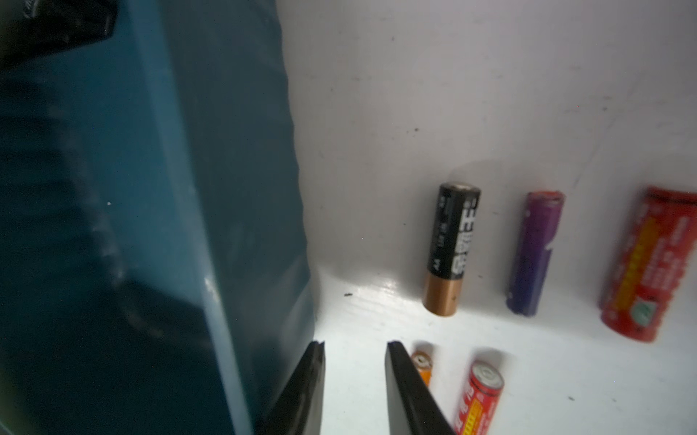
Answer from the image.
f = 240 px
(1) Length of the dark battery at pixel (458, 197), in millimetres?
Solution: It measures roughly 47 millimetres.
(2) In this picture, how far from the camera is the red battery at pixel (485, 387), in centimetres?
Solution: The camera is 10.1 centimetres from the red battery at pixel (485, 387).
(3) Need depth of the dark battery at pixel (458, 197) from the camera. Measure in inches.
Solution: I'd say 3.2 inches.
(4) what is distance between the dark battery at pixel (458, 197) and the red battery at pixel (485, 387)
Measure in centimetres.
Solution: I'd say 7.7 centimetres.
